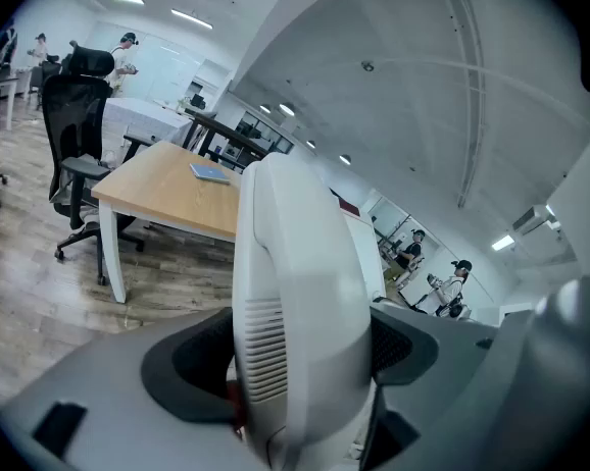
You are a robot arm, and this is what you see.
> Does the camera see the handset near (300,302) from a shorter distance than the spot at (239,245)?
Yep
